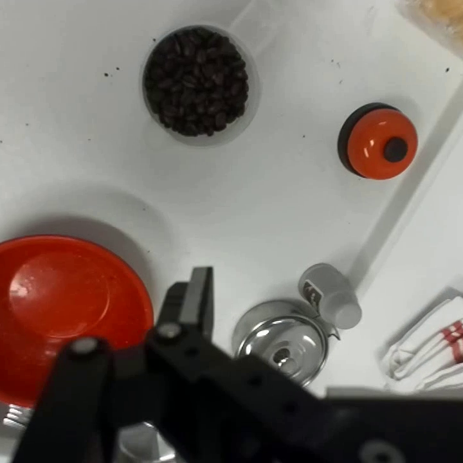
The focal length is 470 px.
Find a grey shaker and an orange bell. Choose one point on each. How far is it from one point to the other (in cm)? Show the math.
Grey shaker: pixel (330, 294), depth ≈ 44.2 cm
Orange bell: pixel (381, 143), depth ≈ 40.4 cm
Difference in the image plane ≈ 14.0 cm
Depth difference = 44.2 - 40.4 = 3.8 cm
Straight-line distance = √(difference in the image plane² + depth difference²) = √(14.0² + 3.8²) = 14.5 cm
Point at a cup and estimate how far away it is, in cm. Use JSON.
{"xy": [196, 82], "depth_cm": 36.1}
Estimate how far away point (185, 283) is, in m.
0.15
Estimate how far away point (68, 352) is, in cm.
10.6
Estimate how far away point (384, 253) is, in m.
0.49
